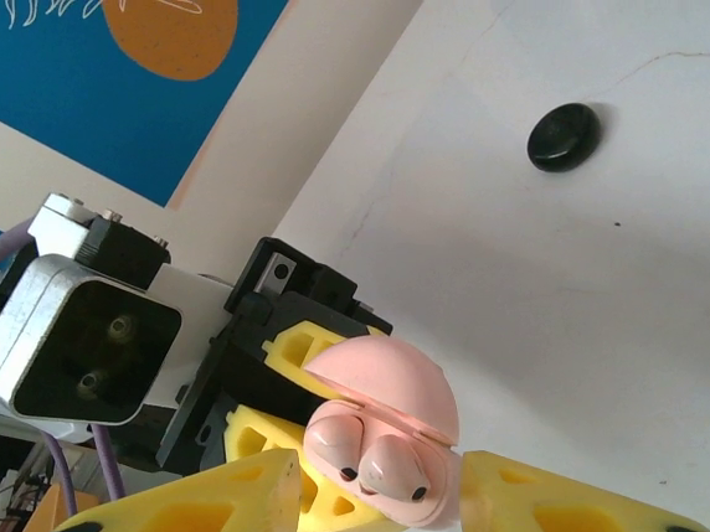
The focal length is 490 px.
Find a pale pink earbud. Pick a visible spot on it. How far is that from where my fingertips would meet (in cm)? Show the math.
Where the fingertips would meet: at (380, 472), depth ≈ 9.4 cm
Pale pink earbud: at (391, 470), depth ≈ 11.0 cm
Ahead = object depth − fingertip depth = 11.0 − 9.4 = 1.6 cm
Right of the fingertips ≈ 0.3 cm
Down from the fingertips ≈ 0.5 cm
Straight-line distance = √(ahead² + right² + down²) = √(1.6² + 0.3² + 0.5²) = 1.7 cm
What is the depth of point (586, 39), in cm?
36.7
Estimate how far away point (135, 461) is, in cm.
43.0
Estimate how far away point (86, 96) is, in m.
0.577
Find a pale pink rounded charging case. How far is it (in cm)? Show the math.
Location: (380, 440)
Edge pixels: (381, 511), (384, 337)
Apparent size = √((384 − 381)² + (511 − 337)²) = 174 px
Real size ≈ 4.2 cm
Distance = focal length × real size / apparent size = 490 × 4.2 / 174 = 11.8 cm
